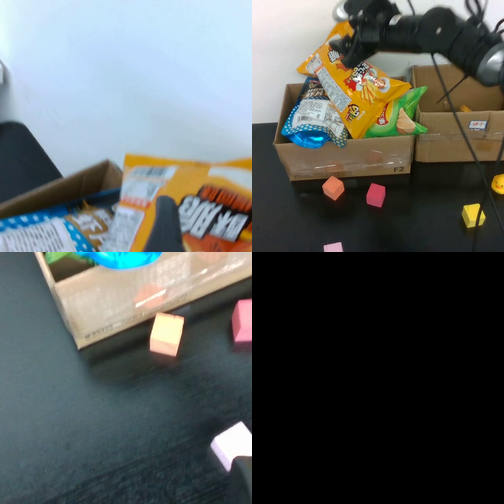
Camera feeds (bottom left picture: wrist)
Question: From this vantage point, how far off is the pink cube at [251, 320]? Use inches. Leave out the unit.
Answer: 19.9

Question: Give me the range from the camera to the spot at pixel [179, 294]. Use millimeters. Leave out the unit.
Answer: 518

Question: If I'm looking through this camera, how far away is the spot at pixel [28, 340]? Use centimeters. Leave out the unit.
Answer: 55.5

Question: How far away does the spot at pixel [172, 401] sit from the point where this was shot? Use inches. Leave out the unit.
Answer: 19.9

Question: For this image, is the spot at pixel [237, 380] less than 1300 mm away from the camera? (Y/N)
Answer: Y.

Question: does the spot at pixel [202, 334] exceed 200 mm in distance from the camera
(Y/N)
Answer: Y.

